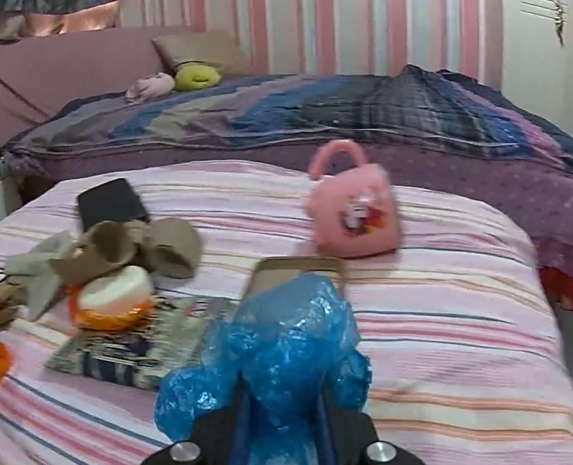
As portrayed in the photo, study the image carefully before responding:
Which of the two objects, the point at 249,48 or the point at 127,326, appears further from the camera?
the point at 249,48

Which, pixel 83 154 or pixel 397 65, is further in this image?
pixel 397 65

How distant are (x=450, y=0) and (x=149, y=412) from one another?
2936 millimetres

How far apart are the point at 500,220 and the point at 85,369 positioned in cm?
43.3

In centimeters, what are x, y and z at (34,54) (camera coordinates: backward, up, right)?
(-146.7, 96.5, -126.6)

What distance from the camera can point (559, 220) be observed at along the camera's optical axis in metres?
0.73

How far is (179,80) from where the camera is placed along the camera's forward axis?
6.383 feet

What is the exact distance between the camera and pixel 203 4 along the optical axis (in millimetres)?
2713

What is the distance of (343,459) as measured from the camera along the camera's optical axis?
0.07 m

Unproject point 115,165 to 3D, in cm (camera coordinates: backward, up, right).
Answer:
(-111.0, 22.6, -54.1)

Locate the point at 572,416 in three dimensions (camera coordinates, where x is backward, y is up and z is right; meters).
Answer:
(-0.160, -0.104, 0.177)

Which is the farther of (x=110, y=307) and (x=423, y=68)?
(x=423, y=68)

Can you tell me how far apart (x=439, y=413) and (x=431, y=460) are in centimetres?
3.1

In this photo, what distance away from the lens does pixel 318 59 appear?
2.68m

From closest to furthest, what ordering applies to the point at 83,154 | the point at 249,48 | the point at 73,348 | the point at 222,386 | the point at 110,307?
the point at 222,386
the point at 73,348
the point at 110,307
the point at 83,154
the point at 249,48

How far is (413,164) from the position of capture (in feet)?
2.73

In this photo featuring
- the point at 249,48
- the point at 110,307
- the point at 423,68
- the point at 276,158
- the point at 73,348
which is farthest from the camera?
the point at 249,48

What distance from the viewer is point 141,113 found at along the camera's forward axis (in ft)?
4.08

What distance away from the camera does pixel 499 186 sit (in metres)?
0.77

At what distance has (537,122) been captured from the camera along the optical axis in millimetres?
941

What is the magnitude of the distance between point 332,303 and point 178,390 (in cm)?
5.9

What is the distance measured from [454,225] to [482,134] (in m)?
0.58

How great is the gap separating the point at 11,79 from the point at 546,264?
220.7 centimetres
